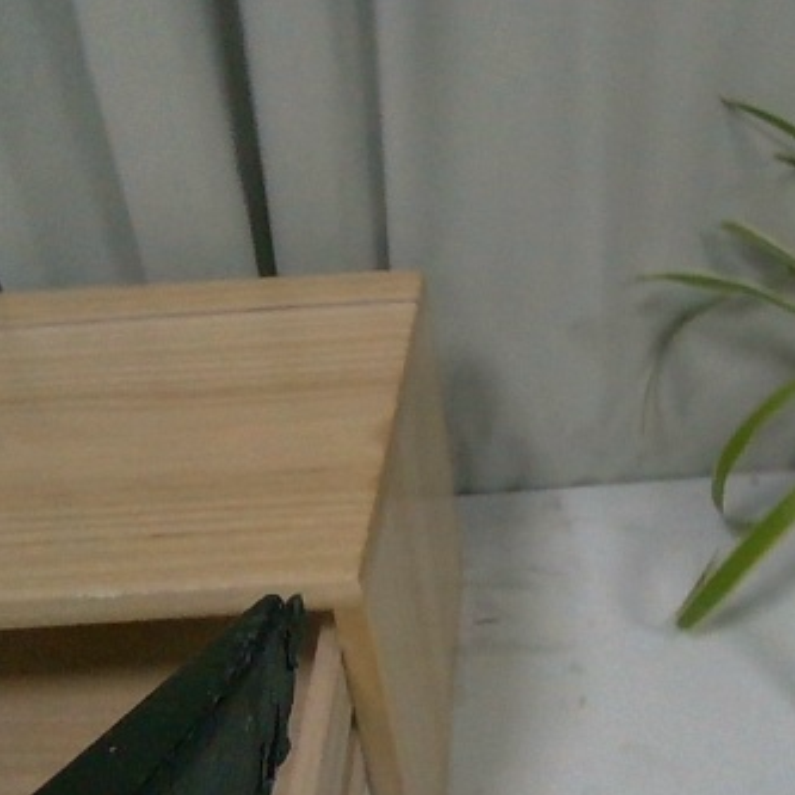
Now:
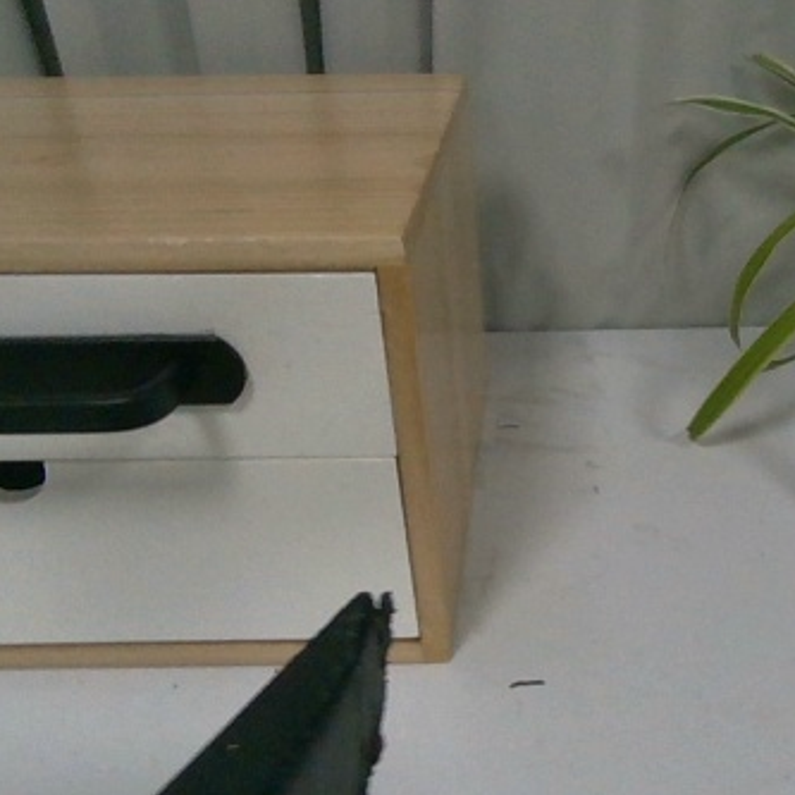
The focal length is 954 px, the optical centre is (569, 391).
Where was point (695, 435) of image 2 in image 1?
[685, 626]
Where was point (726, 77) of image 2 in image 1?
[697, 245]
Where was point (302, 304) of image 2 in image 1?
hidden
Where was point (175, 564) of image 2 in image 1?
out of view
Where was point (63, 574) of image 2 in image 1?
out of view
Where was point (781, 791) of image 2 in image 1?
out of view
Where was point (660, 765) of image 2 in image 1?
out of view
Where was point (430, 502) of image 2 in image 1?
out of view
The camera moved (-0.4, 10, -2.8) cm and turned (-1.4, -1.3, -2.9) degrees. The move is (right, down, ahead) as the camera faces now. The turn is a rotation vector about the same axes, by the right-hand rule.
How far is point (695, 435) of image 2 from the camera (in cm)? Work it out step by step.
Same point in image 1: (685, 626)
Lens distortion: small
Corrected for the turn = (685, 626) rotated by (1.4, 1.3, 2.9) degrees = (695, 608)
Disparity in y = 608 - 435 = 173 px
Pixels from centre = 608 - 391 = 217 px
Depth = (focal length * move down - pixels from centre * move ahead) / disparity = (954 * 10 - 217 * (-2.8)) / 173 = (9540 - (-607.6)) / 173 = 10147.6 / 173 = 58.7 cm
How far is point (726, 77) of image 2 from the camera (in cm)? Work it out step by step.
Same point in image 1: (697, 245)
Lens distortion: small
Corrected for the turn = (697, 245) rotated by (1.4, 1.3, 2.9) degrees = (728, 228)
Disparity in y = 228 - 77 = 151 px
Pixels from centre = 228 - 391 = -163 px
Depth = (focal length * move down - pixels from centre * move ahead) / disparity = (954 * 10 - (-163) * (-2.8)) / 151 = (9540 - 456.4) / 151 = 9083.6 / 151 = 60.2 cm
